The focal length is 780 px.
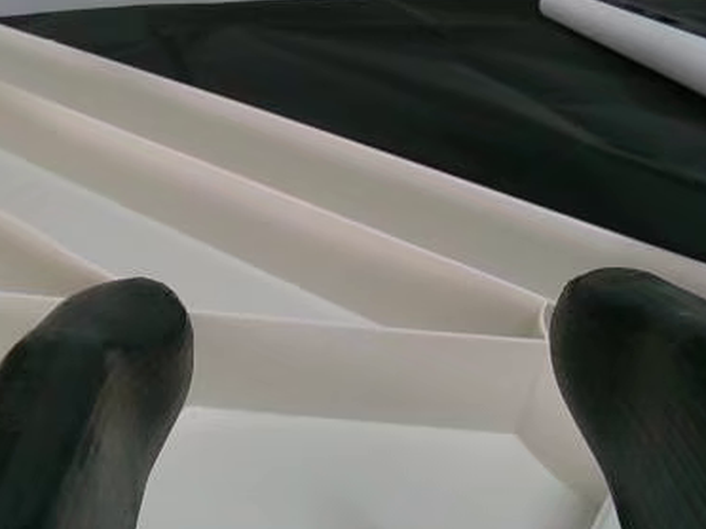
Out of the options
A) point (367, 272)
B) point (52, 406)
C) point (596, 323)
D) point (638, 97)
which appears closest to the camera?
point (52, 406)

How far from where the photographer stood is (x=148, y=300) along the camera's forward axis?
94mm

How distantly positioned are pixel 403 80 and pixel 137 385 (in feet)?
1.281

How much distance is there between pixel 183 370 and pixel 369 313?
0.156 metres

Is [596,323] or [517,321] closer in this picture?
[596,323]

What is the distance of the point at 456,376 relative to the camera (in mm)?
205

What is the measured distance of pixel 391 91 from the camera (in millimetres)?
434

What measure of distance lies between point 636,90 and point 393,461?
1.143ft

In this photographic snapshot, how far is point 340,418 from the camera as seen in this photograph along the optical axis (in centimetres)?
21.1

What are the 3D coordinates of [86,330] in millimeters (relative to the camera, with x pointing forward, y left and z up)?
(78, 27, -7)

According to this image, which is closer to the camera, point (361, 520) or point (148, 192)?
point (361, 520)

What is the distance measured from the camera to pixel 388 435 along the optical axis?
0.677 ft

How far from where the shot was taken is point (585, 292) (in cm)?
9.6

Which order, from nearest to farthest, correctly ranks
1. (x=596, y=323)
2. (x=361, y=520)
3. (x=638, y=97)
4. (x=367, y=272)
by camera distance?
(x=596, y=323)
(x=361, y=520)
(x=367, y=272)
(x=638, y=97)

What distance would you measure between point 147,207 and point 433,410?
14.0 cm

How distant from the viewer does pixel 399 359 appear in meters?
0.205

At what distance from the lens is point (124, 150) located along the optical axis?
28.9cm

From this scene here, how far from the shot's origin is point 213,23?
490 millimetres

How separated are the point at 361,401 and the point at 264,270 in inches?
2.92

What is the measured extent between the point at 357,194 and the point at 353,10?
11.87 inches

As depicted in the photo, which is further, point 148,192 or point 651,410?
point 148,192

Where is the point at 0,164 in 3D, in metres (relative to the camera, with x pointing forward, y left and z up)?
(0.314, 0.147, 0.042)

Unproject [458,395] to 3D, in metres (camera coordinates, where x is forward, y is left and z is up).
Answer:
(0.206, -0.028, -0.035)
